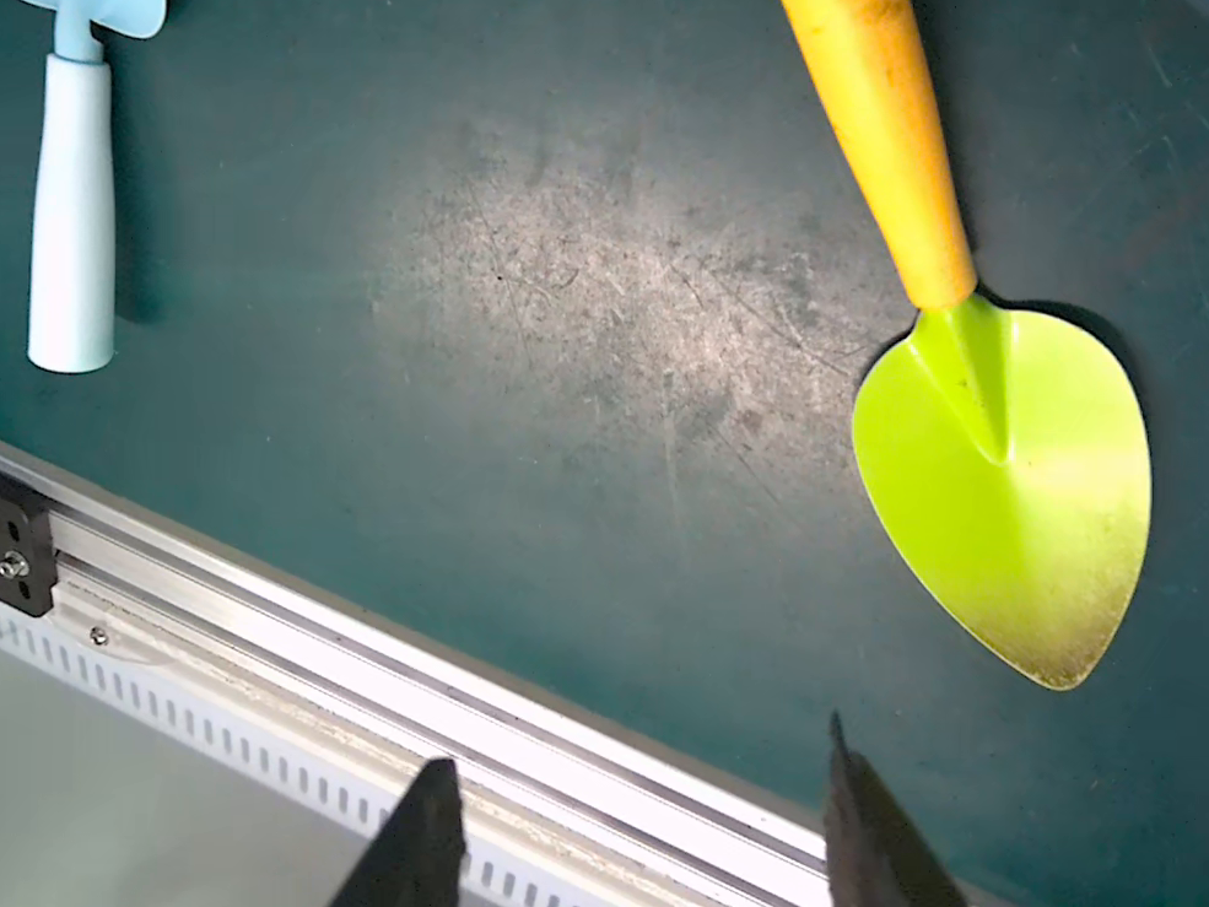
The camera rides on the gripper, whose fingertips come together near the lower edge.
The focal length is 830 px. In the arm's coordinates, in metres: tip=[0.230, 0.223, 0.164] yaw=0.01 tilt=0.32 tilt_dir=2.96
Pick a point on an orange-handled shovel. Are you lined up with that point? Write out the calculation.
Orange-handled shovel: pixel (916, 166)
Where the gripper would land: (820, 321)
Error right in the picture ≈ 0.019 m
Error up in the picture ≈ 0.047 m
Picture right, in the arm's axes = (cos(yaw), sin(yaw)) = (cos(0.01), sin(0.01)) = (1.000, 0.010)
Picture up, in the arm's axes = (-sin(yaw), cos(yaw)) = (-0.010, 1.000)
Move = error right × picture right + error up × picture up = 0.019 × (1.000, 0.010) + 0.047 × (-0.010, 1.000) = (0.019, 0.047) m
Goal = tip + move = (0.230, 0.223) + (0.019, 0.047) = (0.249, 0.270) m
Distance to move = √(0.019² + 0.047²) = 0.051 m
Lined up (within 0.02 m)? 0.051 ≥ 0.02, so no
